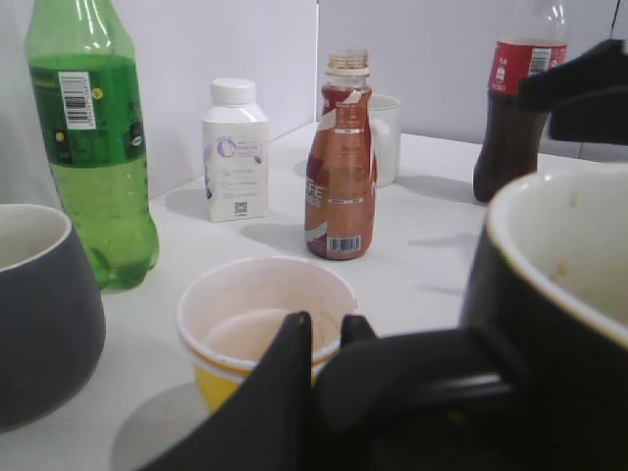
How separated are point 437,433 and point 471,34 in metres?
0.70

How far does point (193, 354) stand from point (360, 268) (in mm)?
224

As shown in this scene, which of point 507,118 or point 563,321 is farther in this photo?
point 507,118

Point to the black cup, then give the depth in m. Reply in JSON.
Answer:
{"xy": [559, 325], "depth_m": 0.062}

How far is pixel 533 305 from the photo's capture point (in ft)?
0.22

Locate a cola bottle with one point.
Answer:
(515, 109)

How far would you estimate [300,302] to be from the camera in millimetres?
223

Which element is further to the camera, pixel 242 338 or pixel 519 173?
pixel 519 173

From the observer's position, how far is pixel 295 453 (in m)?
0.07

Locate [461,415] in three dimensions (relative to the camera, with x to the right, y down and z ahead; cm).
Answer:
(2.0, 2.6, 6.5)

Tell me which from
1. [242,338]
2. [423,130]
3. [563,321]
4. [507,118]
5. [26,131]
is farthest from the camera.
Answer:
[423,130]

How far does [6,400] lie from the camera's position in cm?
22.4

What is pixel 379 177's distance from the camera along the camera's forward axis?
1.735ft

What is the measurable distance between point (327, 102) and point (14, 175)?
0.24 meters

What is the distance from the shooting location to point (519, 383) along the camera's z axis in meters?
0.07

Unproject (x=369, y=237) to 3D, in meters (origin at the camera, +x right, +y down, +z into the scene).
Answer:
(0.045, 0.017, 0.399)

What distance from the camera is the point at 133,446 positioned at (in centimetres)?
22.9

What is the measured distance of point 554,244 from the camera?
0.10 m

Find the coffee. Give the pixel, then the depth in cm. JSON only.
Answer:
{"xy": [339, 167], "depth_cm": 36.1}

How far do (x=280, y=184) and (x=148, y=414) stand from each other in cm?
32.6
